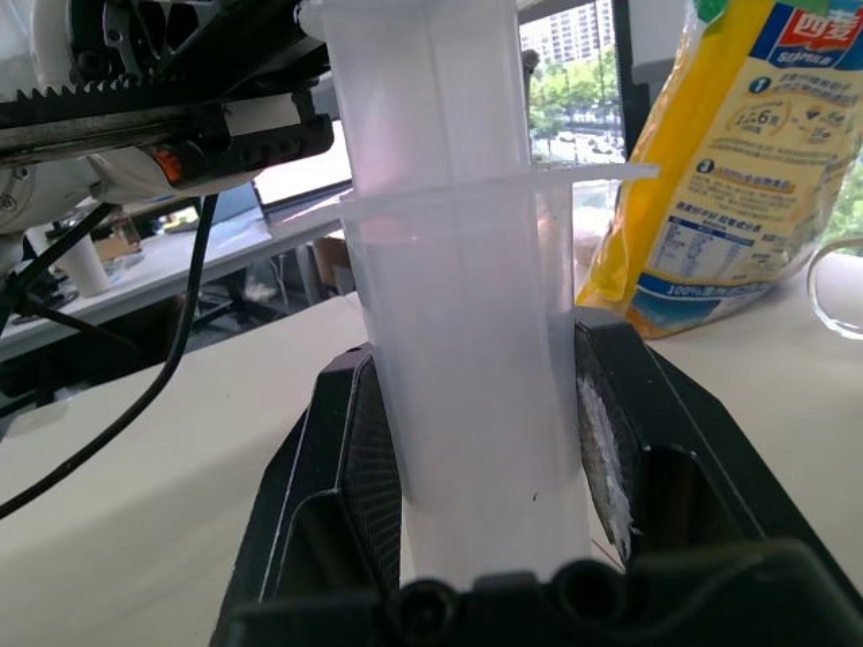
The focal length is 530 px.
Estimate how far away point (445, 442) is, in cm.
8.5
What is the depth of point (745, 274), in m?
0.347
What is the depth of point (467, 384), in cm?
8.1
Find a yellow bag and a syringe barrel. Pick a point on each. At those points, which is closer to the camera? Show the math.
Yellow bag: pixel (728, 161), depth ~ 30.8 cm
Syringe barrel: pixel (459, 337), depth ~ 7.9 cm
Comparison: 7.9 < 30.8
Answer: syringe barrel
